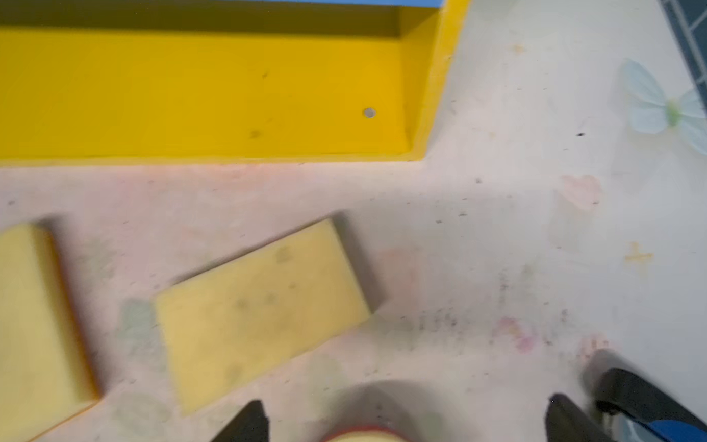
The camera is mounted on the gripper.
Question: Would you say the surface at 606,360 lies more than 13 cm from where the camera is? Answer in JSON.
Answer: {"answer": true}

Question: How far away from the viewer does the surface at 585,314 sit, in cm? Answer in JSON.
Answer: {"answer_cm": 23.7}

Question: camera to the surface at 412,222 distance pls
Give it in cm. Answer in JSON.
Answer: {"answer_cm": 26.5}

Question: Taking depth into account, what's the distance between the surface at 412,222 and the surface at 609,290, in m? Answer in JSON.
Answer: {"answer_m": 0.160}

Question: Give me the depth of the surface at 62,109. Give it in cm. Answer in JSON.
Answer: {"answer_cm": 28.8}

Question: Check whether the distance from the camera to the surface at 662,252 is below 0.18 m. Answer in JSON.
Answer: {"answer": false}

